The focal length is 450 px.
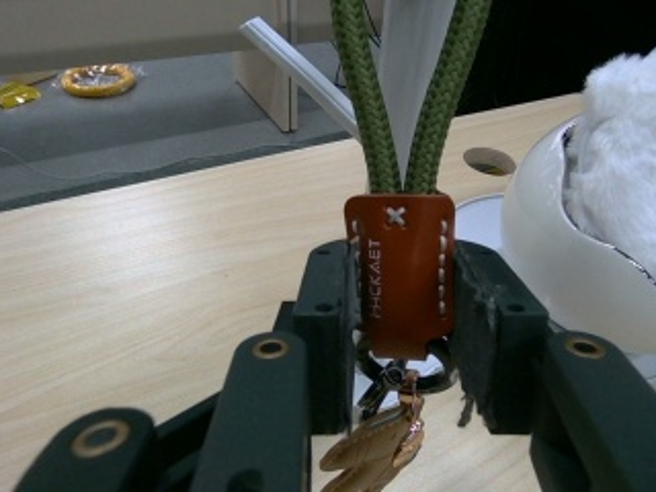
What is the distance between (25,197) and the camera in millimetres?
1367

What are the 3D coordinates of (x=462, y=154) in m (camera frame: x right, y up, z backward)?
(0.127, 0.086, -0.409)

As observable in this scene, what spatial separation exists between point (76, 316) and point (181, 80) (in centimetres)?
197.4

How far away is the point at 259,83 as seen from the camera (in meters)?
1.80

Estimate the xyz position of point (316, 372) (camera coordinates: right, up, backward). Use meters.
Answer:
(-0.002, -0.021, -0.074)

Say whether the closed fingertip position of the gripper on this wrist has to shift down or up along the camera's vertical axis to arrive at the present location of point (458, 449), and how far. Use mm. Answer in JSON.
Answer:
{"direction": "down", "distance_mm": 89}

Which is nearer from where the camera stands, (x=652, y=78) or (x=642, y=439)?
(x=642, y=439)

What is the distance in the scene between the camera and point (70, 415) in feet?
0.70

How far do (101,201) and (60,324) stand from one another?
11.2cm

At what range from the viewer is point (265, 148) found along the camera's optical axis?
1621 mm

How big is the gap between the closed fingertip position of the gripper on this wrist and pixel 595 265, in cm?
11.8

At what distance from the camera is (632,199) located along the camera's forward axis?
17.5cm

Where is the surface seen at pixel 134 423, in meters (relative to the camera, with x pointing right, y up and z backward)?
(-0.025, -0.023, -0.059)

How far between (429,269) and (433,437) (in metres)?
0.15

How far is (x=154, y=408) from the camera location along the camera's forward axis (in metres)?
0.22

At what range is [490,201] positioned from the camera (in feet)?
1.10

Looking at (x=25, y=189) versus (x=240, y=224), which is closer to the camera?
(x=240, y=224)

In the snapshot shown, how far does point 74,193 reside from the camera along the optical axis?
138.4 centimetres

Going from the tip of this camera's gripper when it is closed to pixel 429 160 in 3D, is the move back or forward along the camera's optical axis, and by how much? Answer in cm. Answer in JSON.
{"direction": "back", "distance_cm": 1.7}

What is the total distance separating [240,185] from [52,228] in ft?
0.42

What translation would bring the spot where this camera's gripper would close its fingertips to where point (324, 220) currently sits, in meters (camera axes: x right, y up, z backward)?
(-0.021, 0.026, -0.215)

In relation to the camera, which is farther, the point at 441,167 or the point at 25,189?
the point at 25,189

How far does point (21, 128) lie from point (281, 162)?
1.66 m

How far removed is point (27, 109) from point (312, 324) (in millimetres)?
2066

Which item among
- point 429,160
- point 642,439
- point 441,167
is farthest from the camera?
point 441,167

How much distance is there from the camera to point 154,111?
5.848 feet

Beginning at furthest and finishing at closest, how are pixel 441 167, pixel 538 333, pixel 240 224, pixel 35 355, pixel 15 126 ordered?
pixel 15 126, pixel 441 167, pixel 240 224, pixel 35 355, pixel 538 333
